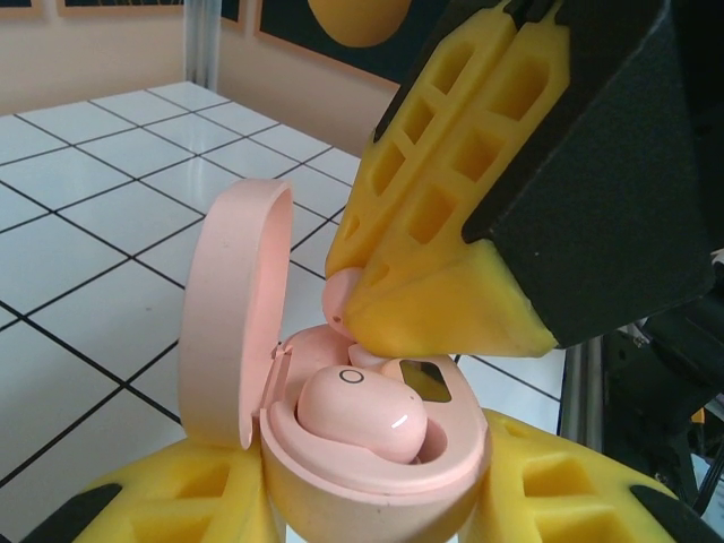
Input: how far away is the held earbud @ (341, 303) from the camera in this shot
Output: Roughly 0.095m.
Input: how far away is the open pink charging case @ (373, 464) from the camera in this shot
Output: Roughly 0.064m.
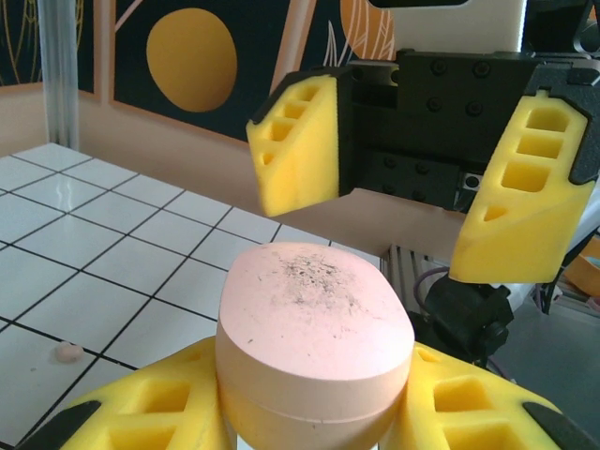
Input: how far away is the pink charging case @ (314, 327) from the camera in this shot
Output: Roughly 0.066m.
Input: how far away is point (433, 209) from the camera in this shot
Output: Roughly 0.720m.
